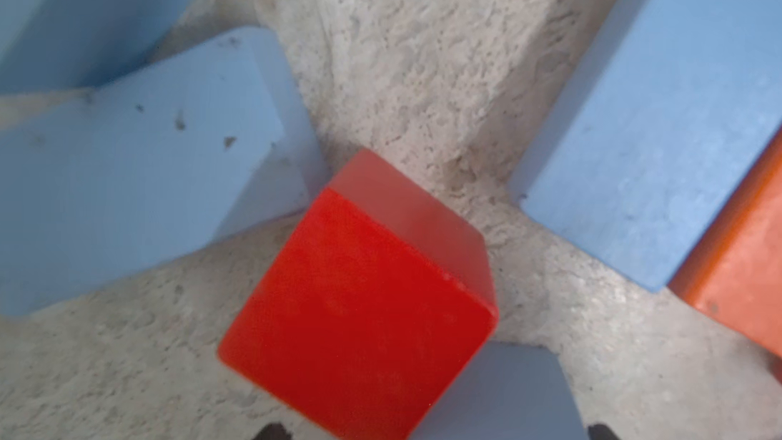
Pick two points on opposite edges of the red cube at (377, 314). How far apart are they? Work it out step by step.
True size ≈ 2.8 cm
Endpoints: (284, 247), (459, 373)
Apparent size = sqrt((459 - 284)^2 + (373 - 247)^2) = 216 px
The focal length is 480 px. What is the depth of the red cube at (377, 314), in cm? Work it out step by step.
Distance = focal length * true size / apparent size = 480 * 2.8 / 216 = 6.2 cm
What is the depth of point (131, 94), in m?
0.072
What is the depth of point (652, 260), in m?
0.077
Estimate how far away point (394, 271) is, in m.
0.063
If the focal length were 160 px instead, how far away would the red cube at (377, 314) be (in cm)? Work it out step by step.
Distance = focal length * true size / apparent size = 160 * 2.8 / 216 = 2.1 cm
